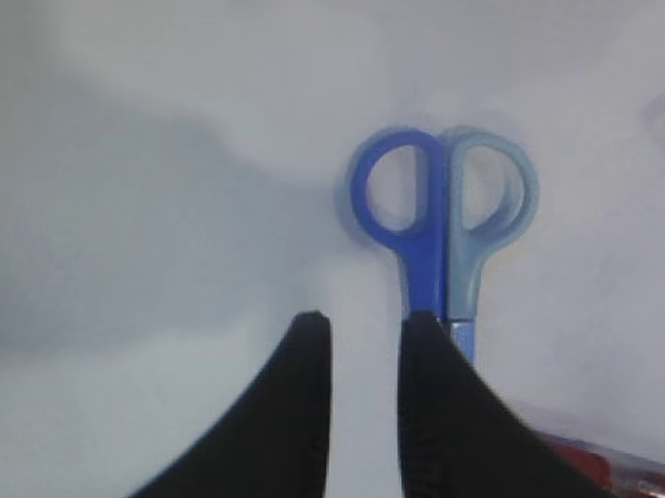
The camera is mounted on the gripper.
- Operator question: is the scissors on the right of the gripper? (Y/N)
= Y.
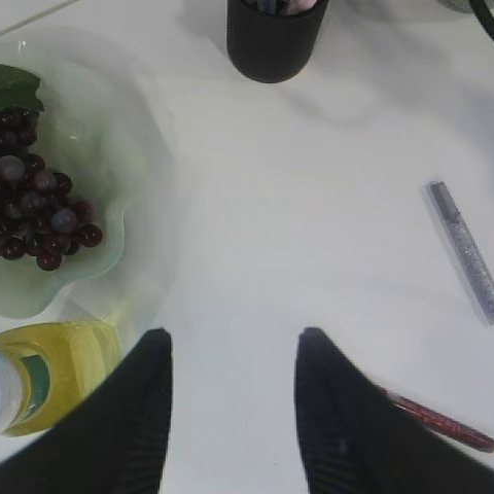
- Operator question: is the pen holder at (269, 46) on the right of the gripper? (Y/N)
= Y.
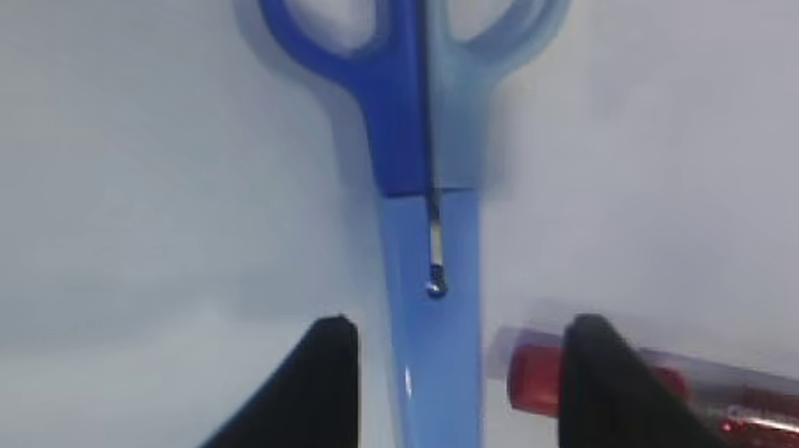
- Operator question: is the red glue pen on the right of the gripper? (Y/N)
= Y.
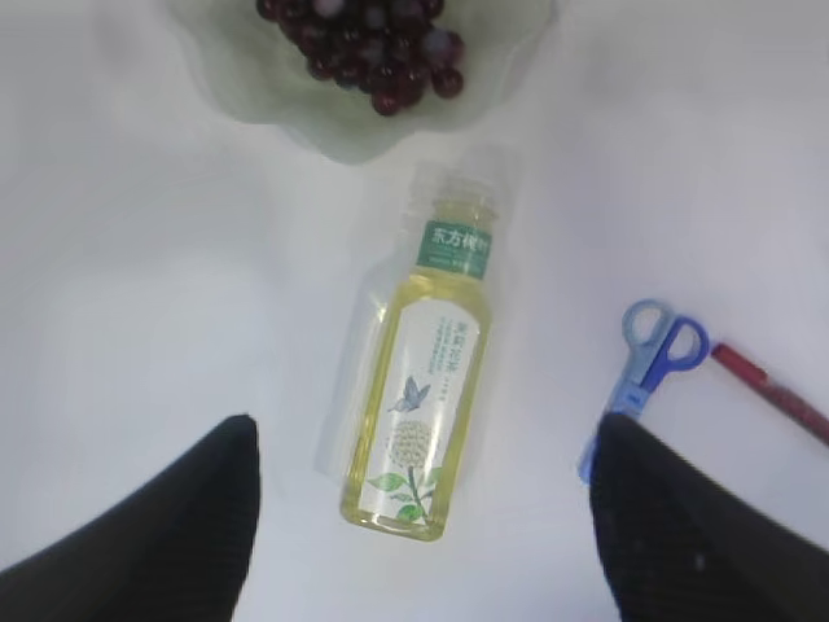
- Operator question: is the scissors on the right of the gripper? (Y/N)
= Y.
